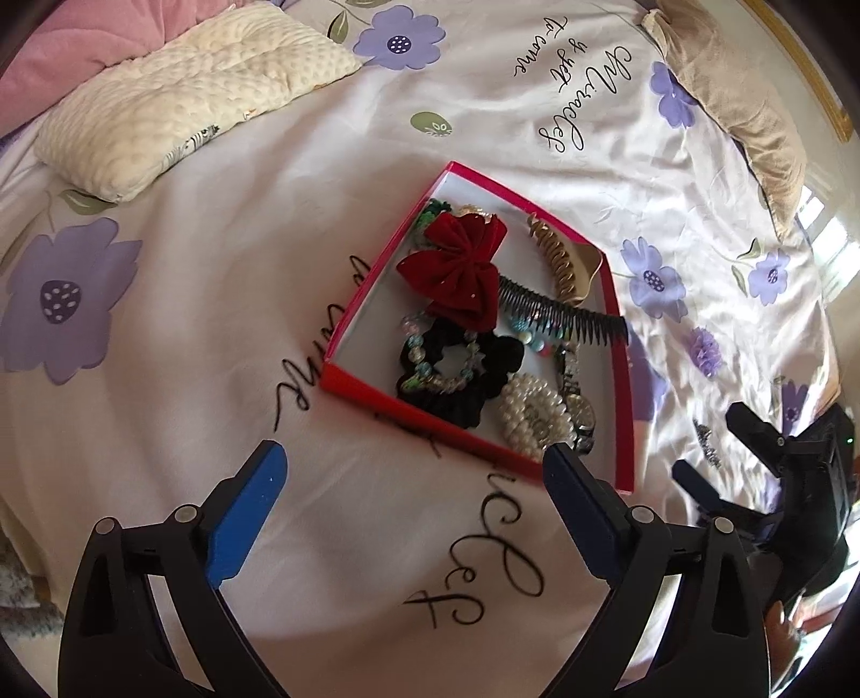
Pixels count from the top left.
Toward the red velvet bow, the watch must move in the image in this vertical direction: up.
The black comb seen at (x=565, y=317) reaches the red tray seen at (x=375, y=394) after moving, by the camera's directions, 14 centimetres left, 5 centimetres down and 9 centimetres back.
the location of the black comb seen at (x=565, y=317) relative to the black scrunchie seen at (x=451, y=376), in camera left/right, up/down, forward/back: 10 centimetres right, 4 centimetres up and 5 centimetres forward
